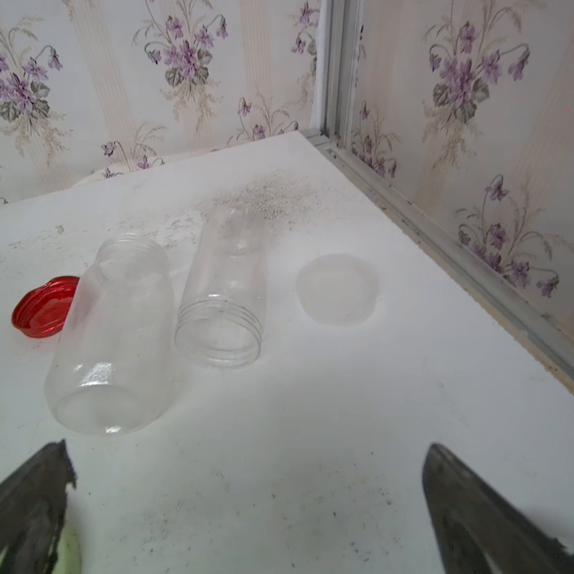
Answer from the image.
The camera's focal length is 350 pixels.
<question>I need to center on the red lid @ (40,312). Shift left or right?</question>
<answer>left</answer>
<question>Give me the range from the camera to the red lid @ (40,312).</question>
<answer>about 12.6 in</answer>
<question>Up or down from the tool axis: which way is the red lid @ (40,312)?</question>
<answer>down</answer>
